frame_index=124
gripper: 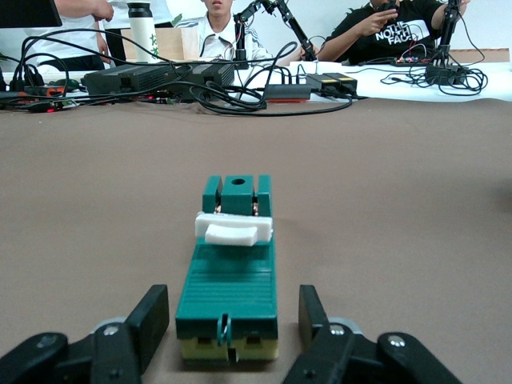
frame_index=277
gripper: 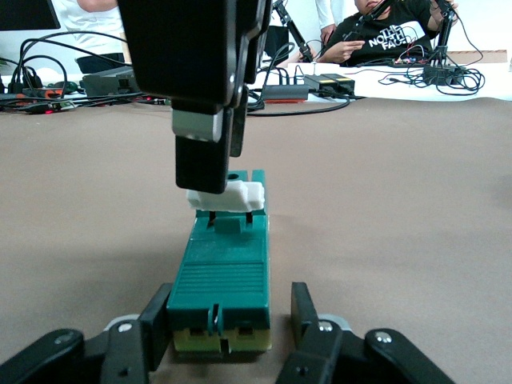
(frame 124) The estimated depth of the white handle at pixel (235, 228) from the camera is 15.0 cm.
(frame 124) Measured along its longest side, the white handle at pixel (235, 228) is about 3.8 cm.
